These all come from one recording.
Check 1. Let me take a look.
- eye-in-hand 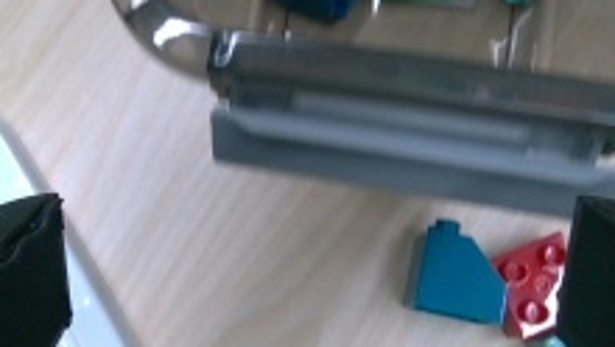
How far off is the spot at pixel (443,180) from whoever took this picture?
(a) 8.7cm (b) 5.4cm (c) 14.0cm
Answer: (c) 14.0cm
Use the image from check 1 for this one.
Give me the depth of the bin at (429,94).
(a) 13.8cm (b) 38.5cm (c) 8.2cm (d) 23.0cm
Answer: (a) 13.8cm
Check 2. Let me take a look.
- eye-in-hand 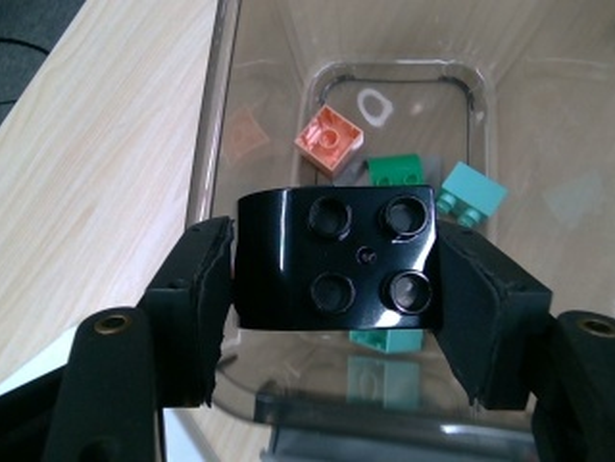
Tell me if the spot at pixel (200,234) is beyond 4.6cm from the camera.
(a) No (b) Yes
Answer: (b) Yes
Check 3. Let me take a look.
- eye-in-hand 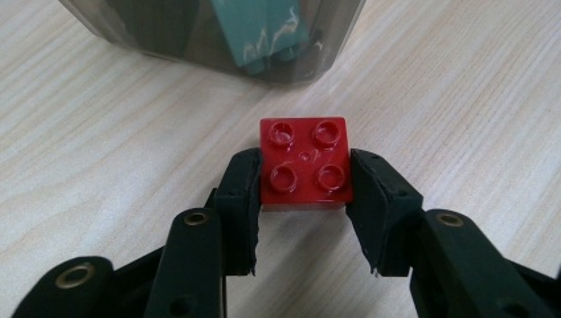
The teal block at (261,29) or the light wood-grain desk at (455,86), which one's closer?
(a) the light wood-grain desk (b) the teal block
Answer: (b) the teal block
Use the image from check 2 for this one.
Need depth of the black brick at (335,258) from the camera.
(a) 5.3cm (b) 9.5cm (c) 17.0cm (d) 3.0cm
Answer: (b) 9.5cm
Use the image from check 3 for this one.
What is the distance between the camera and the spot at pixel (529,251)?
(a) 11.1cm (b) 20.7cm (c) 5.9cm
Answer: (a) 11.1cm
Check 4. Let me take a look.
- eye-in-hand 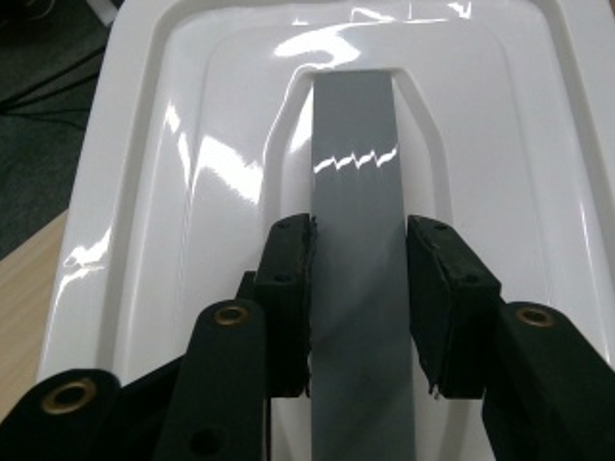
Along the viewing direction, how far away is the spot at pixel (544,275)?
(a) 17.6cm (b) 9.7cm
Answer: (b) 9.7cm
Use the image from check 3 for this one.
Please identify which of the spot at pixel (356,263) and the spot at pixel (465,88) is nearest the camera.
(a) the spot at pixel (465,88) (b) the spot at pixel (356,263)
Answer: (b) the spot at pixel (356,263)
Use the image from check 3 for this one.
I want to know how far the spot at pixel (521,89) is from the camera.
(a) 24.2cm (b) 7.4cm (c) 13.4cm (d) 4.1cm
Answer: (c) 13.4cm
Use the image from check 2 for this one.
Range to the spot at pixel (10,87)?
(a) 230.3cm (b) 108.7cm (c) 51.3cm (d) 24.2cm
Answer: (b) 108.7cm
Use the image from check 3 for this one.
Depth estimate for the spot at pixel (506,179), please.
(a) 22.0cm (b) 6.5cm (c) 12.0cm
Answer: (c) 12.0cm
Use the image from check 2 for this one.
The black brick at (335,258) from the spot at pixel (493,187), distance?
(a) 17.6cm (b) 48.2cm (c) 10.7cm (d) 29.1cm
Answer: (a) 17.6cm
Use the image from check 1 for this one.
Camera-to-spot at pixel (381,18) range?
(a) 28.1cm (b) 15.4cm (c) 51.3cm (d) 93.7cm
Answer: (a) 28.1cm
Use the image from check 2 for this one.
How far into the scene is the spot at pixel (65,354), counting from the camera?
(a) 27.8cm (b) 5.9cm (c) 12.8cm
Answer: (a) 27.8cm
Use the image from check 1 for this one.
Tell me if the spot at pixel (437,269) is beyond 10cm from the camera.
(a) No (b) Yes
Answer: (b) Yes
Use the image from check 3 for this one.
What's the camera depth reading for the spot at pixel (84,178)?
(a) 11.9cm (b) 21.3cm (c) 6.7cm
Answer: (a) 11.9cm
